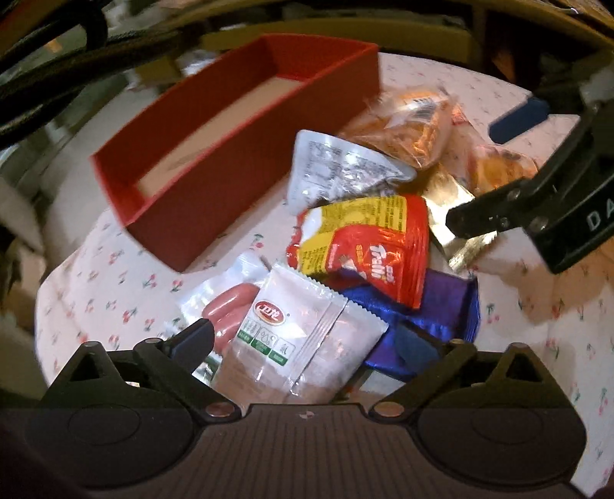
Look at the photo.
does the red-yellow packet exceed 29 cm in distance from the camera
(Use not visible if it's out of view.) no
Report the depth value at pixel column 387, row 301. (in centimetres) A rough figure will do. 16 cm or so.
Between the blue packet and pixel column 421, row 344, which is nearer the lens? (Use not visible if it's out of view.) That would be pixel column 421, row 344.
